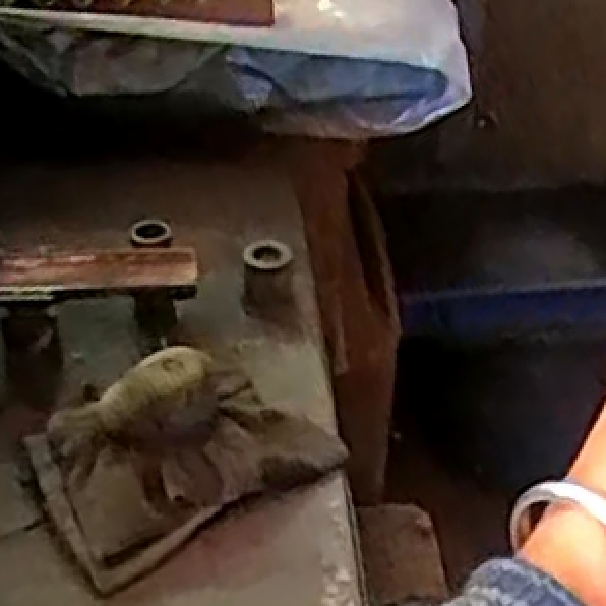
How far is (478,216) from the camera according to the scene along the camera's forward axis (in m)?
1.639

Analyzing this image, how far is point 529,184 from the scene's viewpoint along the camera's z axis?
1.642 m

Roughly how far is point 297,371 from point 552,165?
39.38 inches

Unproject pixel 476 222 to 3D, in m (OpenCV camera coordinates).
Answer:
(0.246, -0.114, 1.639)

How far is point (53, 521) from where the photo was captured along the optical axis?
0.632 m

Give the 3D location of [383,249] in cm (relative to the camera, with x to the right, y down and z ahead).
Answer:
(10.8, -7.3, 156.4)

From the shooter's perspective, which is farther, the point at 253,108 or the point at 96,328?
the point at 253,108

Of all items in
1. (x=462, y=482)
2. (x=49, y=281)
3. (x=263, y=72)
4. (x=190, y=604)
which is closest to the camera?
(x=190, y=604)

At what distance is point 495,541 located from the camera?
4.970ft

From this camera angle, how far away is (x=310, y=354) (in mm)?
750

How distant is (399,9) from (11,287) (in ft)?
1.318

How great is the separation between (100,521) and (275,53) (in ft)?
1.291

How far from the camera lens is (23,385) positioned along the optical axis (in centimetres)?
73.2

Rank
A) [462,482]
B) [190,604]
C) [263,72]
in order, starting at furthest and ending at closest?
[462,482]
[263,72]
[190,604]

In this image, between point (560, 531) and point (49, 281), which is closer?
point (560, 531)

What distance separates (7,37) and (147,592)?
447mm

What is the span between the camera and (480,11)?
1.461m

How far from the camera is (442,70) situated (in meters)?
0.873

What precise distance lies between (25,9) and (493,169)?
2.899ft

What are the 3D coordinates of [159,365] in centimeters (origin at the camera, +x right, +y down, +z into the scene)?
(-7.9, 3.4, 63.9)

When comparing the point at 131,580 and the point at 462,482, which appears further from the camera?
the point at 462,482

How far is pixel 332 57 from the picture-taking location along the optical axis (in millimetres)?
865

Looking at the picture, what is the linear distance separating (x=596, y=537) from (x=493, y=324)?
118.1 cm
